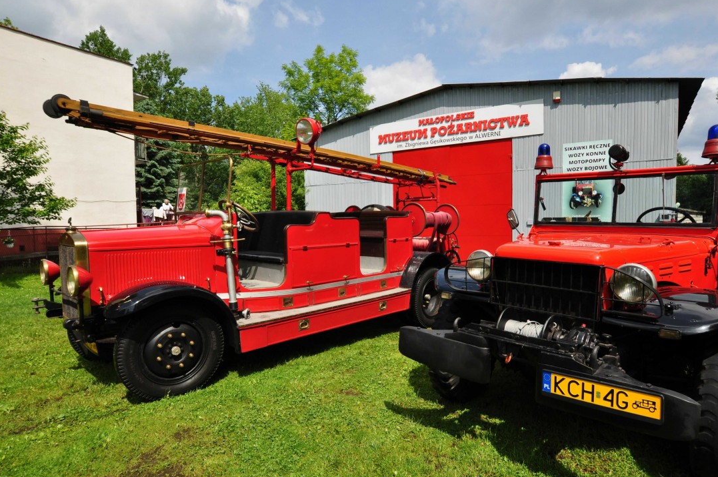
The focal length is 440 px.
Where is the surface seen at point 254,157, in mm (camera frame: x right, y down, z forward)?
(-1258, -980, 5431)

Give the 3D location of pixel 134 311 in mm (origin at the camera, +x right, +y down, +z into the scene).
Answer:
(-1845, 599, 3704)

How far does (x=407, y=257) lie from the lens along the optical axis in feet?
22.0

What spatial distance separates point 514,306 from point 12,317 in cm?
772

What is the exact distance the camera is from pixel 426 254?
668cm

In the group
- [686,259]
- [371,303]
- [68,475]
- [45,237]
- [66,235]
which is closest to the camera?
[68,475]

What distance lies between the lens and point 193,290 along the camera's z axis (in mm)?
4096

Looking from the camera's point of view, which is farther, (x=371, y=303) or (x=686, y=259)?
(x=371, y=303)

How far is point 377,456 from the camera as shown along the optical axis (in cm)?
296

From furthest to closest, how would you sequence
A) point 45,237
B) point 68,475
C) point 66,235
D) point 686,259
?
point 45,237
point 66,235
point 686,259
point 68,475

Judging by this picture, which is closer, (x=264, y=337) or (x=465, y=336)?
(x=465, y=336)

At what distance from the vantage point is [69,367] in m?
4.84

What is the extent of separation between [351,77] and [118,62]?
1537cm

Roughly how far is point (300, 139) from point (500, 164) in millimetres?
7660

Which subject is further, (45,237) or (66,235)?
(45,237)

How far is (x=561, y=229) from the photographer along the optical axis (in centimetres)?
453

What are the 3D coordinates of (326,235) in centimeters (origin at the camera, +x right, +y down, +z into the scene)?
(-39, -4, 545)

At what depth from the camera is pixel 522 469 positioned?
2783 millimetres

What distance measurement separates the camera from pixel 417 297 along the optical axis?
6390 millimetres

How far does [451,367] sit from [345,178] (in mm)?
12552

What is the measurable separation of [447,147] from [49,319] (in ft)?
32.7

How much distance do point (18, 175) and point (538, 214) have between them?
11.5 m

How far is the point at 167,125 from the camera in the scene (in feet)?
14.2
